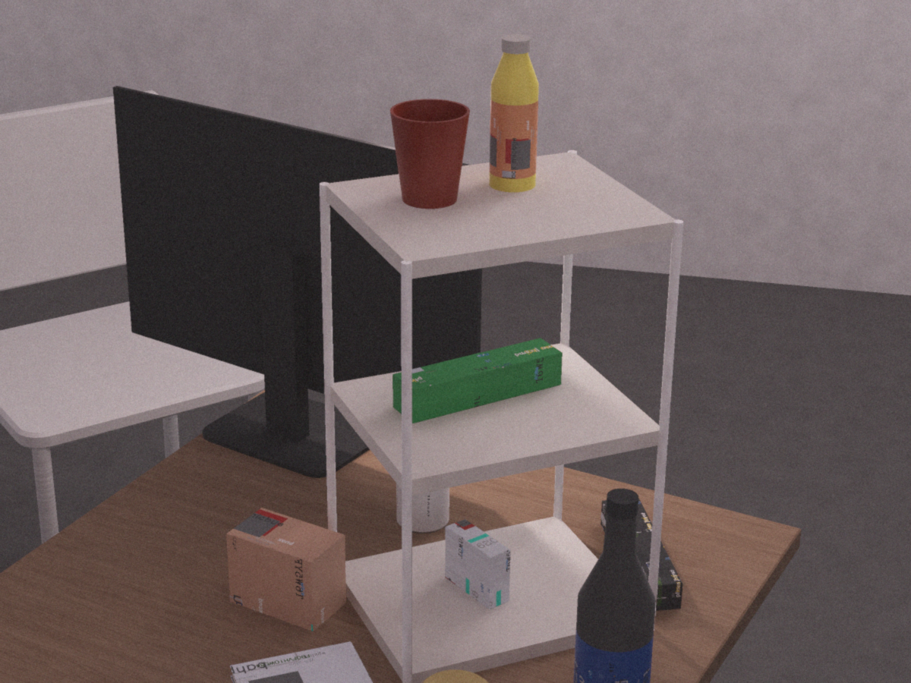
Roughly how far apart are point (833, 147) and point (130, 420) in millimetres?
2197

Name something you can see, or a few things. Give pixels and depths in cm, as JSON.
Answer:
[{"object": "cup", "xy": [430, 150], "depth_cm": 171.4}]

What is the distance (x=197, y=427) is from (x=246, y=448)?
140.0 cm

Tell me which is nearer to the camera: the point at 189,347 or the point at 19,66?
the point at 189,347

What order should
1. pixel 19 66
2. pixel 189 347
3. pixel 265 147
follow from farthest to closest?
pixel 19 66, pixel 189 347, pixel 265 147

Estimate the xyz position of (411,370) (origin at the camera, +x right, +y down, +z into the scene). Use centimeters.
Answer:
(-4.3, 2.9, 166.2)

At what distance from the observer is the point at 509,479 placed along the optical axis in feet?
7.350

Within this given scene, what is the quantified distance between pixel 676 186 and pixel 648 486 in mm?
1166

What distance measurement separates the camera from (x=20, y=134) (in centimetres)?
287.9

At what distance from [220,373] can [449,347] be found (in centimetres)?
82.2

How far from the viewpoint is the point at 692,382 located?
153.15 inches

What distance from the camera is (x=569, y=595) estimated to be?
6.433ft

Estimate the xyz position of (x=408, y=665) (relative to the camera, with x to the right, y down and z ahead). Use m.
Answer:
(-0.050, 0.344, 1.806)

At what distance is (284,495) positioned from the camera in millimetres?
2198

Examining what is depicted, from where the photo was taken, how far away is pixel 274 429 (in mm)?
2323

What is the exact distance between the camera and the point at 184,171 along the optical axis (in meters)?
2.284

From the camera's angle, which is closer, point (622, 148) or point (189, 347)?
point (189, 347)

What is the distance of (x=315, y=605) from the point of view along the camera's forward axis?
1911 mm
